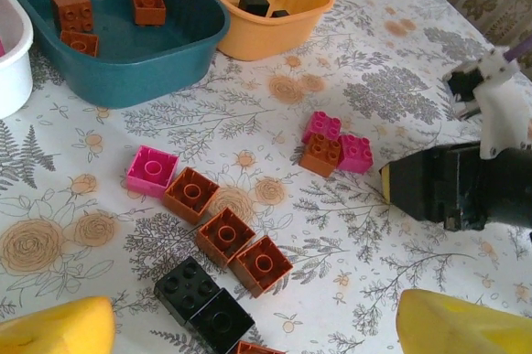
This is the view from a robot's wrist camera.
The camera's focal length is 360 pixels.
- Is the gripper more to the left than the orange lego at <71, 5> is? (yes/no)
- No
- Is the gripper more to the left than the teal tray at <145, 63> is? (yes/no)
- No
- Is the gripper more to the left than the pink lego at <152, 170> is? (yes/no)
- No
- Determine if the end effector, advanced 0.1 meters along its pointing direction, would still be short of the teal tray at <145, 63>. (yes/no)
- Yes
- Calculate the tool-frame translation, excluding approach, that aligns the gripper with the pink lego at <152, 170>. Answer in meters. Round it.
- 0.08 meters to the left; 0.04 meters down
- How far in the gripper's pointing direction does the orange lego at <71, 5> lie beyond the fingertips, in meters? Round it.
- Approx. 0.30 meters
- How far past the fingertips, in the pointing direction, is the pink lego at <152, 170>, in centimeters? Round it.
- Approx. 19 centimeters
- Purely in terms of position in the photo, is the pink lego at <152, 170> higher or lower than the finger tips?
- Higher
